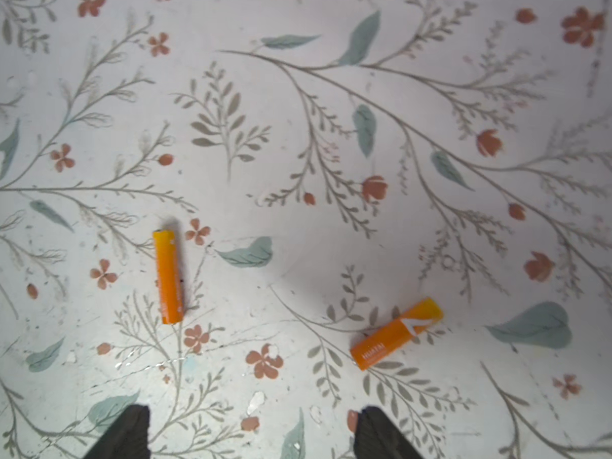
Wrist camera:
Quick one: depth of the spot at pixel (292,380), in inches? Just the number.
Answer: 7
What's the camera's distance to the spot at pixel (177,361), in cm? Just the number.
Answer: 16
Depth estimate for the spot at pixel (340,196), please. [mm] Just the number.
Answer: 167
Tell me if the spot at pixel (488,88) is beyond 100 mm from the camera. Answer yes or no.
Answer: Yes
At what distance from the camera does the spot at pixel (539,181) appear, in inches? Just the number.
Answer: 7
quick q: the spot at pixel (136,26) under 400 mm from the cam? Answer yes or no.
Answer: Yes
